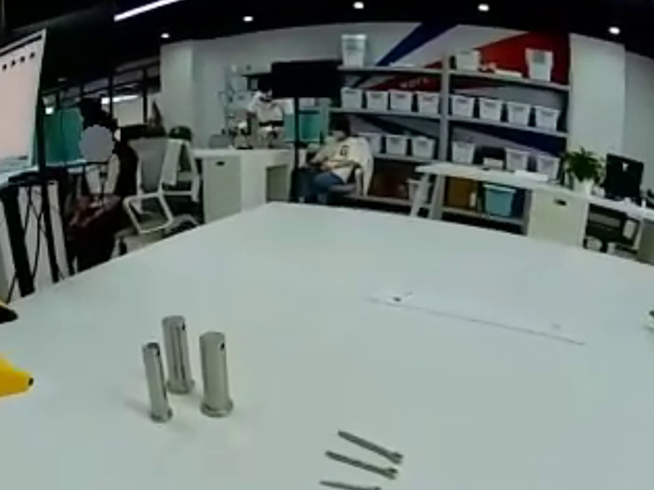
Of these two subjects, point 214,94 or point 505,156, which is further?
point 214,94

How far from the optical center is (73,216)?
207.7 cm

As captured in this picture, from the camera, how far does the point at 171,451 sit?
0.268m

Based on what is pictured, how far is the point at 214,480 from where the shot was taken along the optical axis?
24.6 centimetres

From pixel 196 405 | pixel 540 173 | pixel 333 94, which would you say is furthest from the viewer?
pixel 540 173

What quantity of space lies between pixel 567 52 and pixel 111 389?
226.94 inches

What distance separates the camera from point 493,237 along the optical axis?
100.4 centimetres

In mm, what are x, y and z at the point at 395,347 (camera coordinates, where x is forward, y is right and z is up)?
(447, 73, -104)

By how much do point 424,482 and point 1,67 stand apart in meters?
0.870

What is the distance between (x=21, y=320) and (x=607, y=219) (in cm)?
408.7

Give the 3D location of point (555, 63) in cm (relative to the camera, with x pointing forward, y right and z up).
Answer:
(450.4, 281.7, 228.4)

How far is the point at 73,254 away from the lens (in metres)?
2.062

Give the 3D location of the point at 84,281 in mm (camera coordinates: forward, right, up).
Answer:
(592, -364, -45)

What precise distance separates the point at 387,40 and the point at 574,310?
18.022ft

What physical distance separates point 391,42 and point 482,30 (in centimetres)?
120.6

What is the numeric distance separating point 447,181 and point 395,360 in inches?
183.95

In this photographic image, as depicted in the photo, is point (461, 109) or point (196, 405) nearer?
point (196, 405)

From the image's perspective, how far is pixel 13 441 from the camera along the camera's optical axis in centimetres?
24.7

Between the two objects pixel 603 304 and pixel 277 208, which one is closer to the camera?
pixel 603 304

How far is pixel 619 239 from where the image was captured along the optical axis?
126.59 inches

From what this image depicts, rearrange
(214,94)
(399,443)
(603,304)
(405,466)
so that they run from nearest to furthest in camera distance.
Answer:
(405,466)
(399,443)
(603,304)
(214,94)

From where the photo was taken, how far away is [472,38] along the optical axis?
4.909m

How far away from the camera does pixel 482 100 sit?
4700 millimetres
